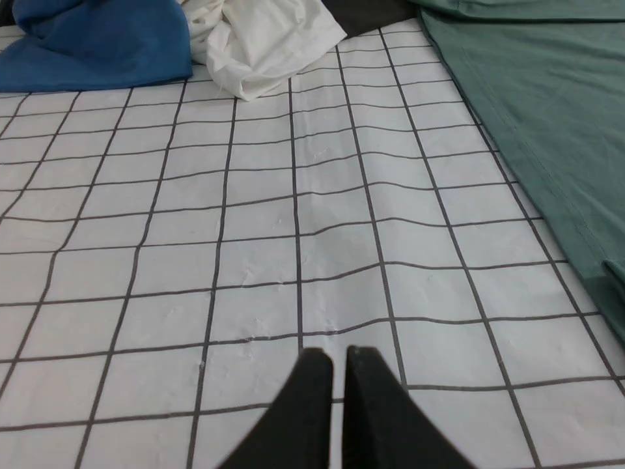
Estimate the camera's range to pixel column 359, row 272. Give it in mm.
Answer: approx. 326 mm
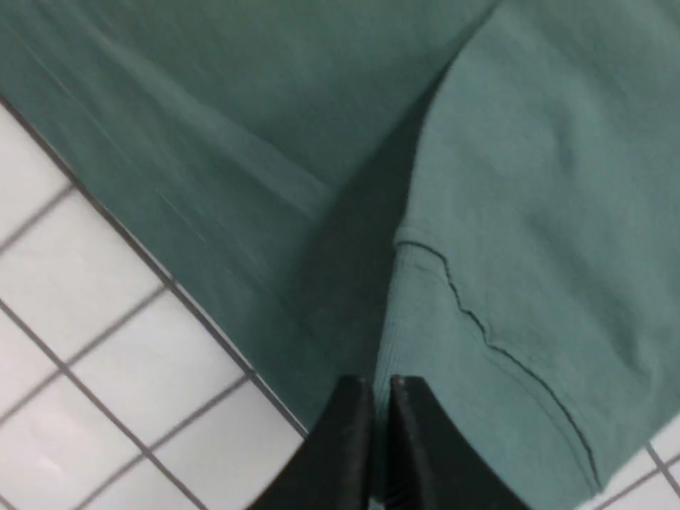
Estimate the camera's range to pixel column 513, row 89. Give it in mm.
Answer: approx. 182 mm
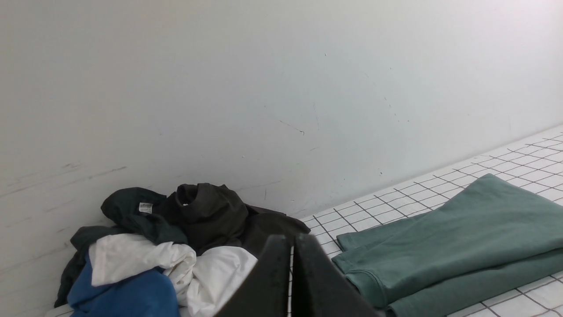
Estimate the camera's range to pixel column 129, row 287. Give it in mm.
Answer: approx. 636 mm
